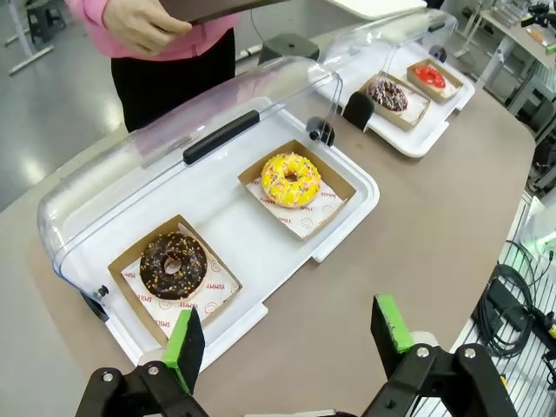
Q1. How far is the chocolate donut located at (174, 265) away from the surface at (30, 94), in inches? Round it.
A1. 95 inches.

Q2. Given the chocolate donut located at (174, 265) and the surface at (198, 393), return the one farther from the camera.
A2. The chocolate donut located at (174, 265).

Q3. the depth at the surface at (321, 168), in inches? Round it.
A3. 20 inches.

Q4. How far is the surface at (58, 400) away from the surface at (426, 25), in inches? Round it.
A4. 37 inches.

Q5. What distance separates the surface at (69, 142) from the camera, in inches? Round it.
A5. 61 inches.

